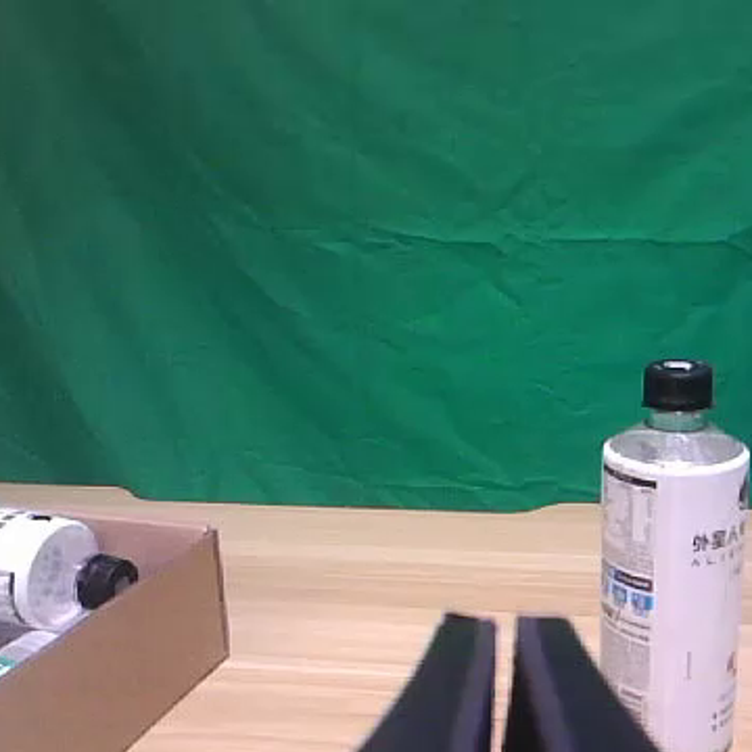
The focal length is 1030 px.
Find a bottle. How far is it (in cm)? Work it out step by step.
Pixel: (671, 571)
Edge pixels: (599, 563), (741, 565)
Size in pixels = √((741 - 599)² + (565 - 563)²) = 142 px
Real size ≈ 6.3 cm
Distance = focal length · real size / size in pixels = 1030 · 6.3 / 142 = 45.7 cm
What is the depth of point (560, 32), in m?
0.967
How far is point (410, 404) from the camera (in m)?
1.125
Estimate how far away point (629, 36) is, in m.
0.958
